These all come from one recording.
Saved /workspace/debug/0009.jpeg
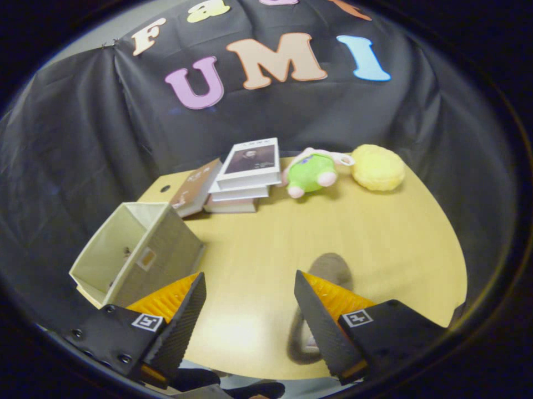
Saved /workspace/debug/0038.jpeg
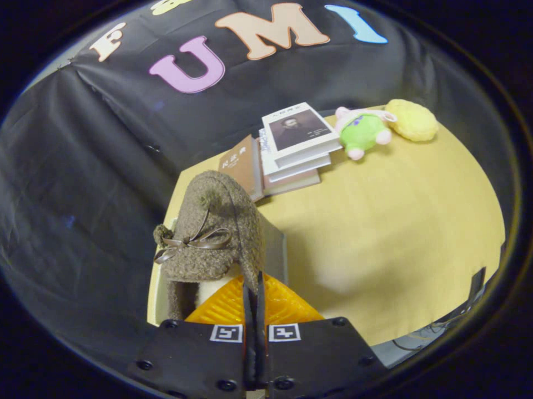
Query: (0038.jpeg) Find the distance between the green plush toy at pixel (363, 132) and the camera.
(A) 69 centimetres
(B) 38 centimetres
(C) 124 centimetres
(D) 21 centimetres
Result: (B) 38 centimetres
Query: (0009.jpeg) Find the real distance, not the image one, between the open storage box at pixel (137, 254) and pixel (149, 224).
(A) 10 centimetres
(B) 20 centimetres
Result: (B) 20 centimetres
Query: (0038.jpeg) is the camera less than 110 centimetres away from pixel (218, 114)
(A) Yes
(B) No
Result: (A) Yes
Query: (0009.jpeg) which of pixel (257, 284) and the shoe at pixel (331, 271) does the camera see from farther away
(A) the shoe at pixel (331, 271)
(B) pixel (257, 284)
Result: (B) pixel (257, 284)
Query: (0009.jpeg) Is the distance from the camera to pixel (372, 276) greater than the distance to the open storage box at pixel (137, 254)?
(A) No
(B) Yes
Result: (B) Yes
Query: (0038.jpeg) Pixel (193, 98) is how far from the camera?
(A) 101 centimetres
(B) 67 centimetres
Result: (B) 67 centimetres
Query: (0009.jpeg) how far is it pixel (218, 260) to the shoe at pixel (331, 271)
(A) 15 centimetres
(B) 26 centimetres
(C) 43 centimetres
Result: (B) 26 centimetres
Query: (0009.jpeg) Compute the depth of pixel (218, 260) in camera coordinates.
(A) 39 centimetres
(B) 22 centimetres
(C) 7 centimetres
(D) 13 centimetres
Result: (A) 39 centimetres
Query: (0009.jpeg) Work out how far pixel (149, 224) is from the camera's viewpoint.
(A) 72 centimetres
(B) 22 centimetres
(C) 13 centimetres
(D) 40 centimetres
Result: (D) 40 centimetres
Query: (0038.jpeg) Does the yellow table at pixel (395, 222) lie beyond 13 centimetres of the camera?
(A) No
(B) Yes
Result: (B) Yes
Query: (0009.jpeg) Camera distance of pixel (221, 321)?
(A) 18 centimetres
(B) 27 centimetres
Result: (B) 27 centimetres
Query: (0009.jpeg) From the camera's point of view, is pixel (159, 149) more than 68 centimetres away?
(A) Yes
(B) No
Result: (A) Yes
